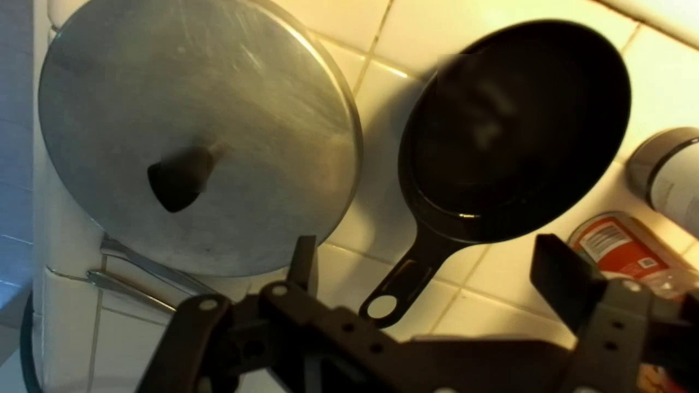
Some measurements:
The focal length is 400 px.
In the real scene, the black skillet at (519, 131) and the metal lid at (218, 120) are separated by 0.14 m, point to point.
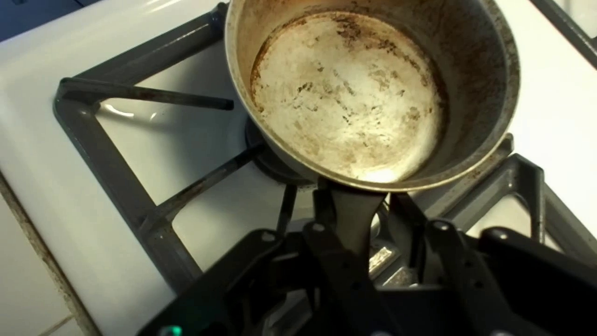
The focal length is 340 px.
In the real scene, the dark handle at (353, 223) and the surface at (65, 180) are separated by 0.18 m, point to point.
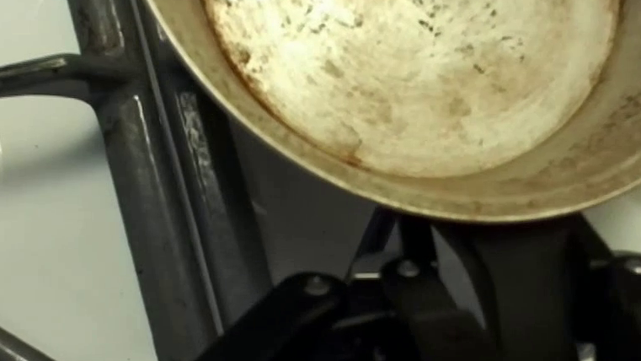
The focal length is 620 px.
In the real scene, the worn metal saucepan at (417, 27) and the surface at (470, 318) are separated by 0.09 m, point to point.
